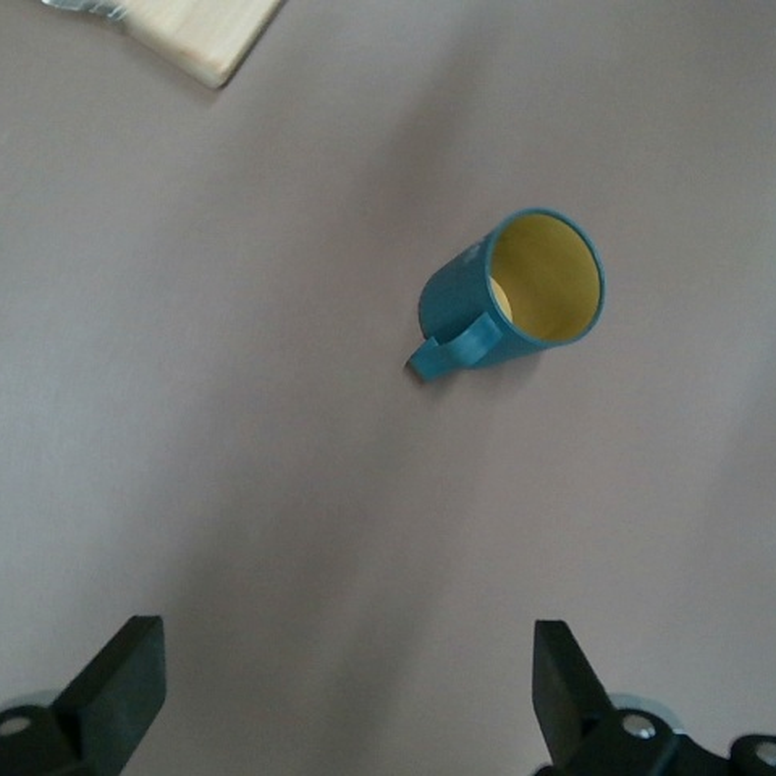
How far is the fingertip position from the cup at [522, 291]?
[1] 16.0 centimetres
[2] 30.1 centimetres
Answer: [2]
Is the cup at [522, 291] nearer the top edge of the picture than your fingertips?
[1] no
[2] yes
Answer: [2]
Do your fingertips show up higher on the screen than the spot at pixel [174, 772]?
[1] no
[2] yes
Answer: [2]
